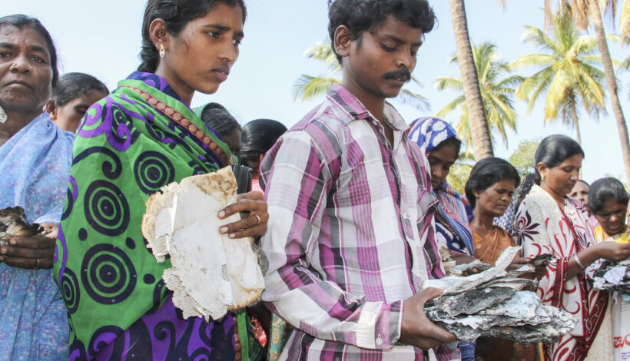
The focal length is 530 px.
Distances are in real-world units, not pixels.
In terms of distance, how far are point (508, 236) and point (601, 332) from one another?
3.12 ft

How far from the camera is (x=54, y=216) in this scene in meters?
1.75

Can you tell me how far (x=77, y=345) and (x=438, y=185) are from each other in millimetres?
2440

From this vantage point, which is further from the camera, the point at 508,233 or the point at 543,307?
the point at 508,233

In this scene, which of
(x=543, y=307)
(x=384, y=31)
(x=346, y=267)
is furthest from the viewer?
(x=384, y=31)

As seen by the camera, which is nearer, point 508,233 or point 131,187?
point 131,187

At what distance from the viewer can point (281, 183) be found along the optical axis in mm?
1531

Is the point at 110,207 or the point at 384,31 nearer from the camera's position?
the point at 110,207

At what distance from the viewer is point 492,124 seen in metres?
28.0

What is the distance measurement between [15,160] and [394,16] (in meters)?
1.35

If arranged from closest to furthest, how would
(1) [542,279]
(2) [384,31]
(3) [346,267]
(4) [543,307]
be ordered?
(4) [543,307], (3) [346,267], (2) [384,31], (1) [542,279]

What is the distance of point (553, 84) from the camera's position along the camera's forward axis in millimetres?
26465

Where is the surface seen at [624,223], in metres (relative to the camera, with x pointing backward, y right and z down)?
(-5.28, 3.14, 0.43)

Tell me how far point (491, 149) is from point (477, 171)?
160 inches

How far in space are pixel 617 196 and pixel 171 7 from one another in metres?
4.78

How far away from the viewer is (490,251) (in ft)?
11.3

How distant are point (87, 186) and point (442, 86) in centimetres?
3016

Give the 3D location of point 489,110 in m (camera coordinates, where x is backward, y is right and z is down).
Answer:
(-28.88, 9.52, -3.80)

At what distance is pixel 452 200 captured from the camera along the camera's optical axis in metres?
3.49

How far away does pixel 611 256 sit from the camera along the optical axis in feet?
11.0

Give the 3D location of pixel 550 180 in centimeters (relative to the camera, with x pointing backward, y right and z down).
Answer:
(-382, 172, 0)

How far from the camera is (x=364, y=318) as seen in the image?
4.46 ft

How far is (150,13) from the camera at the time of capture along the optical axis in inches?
73.4
